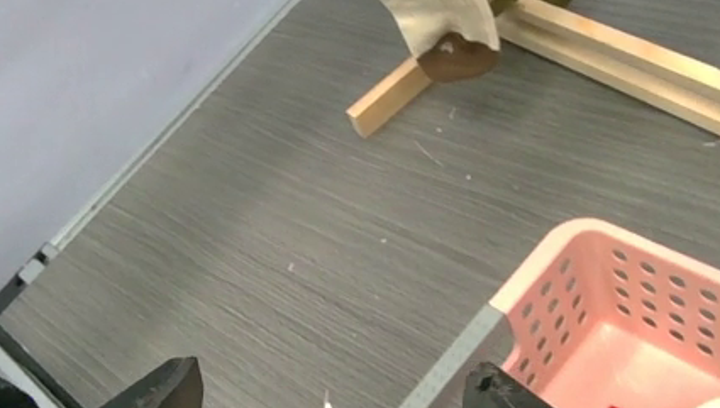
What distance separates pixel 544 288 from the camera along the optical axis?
0.35 metres

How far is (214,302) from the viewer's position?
20.62 inches

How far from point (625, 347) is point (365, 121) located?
266mm

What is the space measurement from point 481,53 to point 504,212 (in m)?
0.11

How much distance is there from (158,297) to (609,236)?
0.34 m

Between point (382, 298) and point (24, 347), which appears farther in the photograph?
point (24, 347)

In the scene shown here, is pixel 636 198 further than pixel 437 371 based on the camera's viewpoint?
Yes

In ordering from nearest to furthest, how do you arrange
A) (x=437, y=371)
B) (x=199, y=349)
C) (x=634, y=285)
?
(x=437, y=371)
(x=634, y=285)
(x=199, y=349)

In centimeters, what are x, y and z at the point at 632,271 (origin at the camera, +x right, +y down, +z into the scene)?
(13.1, 3.3, 35.3)

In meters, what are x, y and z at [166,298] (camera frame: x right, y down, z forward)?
(-0.146, 0.072, 0.544)

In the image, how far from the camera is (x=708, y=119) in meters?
0.46

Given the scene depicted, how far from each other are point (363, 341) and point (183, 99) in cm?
38.4

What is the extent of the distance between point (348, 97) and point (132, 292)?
234 millimetres

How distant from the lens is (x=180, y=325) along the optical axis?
0.52 meters

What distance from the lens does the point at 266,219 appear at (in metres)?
0.56

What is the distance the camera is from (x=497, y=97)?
0.55 meters

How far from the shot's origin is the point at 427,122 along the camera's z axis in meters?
0.56

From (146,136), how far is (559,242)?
0.47 metres

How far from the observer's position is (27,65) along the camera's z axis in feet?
2.15

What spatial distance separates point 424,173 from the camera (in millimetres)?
530

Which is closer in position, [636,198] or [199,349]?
[636,198]

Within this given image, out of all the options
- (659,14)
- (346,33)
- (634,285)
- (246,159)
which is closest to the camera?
(634,285)

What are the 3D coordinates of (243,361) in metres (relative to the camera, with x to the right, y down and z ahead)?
(-0.078, 0.105, 0.480)
